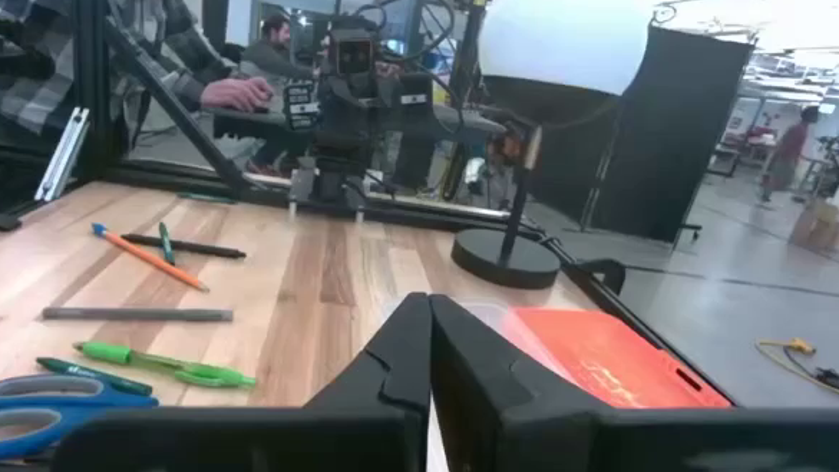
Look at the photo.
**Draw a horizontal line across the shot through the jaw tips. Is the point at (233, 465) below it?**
Yes.

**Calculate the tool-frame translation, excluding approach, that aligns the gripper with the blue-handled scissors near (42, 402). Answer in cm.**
It's 22cm left and 14cm down in the gripper's frame.

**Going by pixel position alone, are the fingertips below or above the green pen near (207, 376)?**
In the photo, the fingertips are above the green pen near (207, 376).

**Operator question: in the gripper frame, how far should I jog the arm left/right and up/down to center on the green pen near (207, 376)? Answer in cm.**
The in-plane displacement from the gripper axis to the green pen near (207, 376) amounts to 14cm left and 17cm down.

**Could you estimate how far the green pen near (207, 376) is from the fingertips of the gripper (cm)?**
Distance is 29cm.

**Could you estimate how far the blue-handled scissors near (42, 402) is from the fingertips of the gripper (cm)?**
Distance is 30cm.

